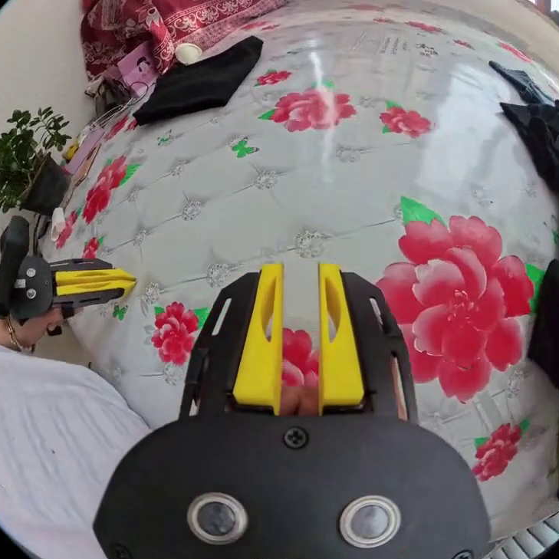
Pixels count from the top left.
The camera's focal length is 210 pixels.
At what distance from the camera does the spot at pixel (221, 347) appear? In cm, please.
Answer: about 7.6 cm
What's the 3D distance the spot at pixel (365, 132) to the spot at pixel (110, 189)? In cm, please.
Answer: about 61.0 cm
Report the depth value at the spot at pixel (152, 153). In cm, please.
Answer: about 42.0 cm
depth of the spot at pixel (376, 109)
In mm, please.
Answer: about 289 mm
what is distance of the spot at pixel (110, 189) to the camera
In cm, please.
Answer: about 44.1 cm
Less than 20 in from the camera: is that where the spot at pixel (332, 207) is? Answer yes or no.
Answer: yes
